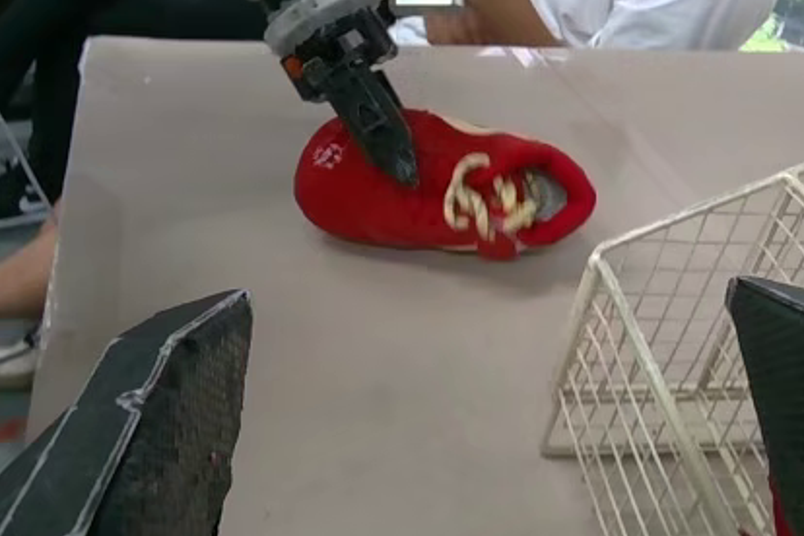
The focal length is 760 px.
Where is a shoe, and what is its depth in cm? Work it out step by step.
Location: (498, 195)
Endpoints: (298, 166), (595, 200)
Span in pixels = √((595 - 298)² + (200 - 166)²) = 299 px
Physical span ≈ 16.2 cm
Distance = focal length · physical span / span in pixels = 760 · 16.2 / 299 = 41.2 cm
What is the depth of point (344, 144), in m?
0.406
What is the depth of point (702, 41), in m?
0.793
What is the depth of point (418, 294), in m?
0.396
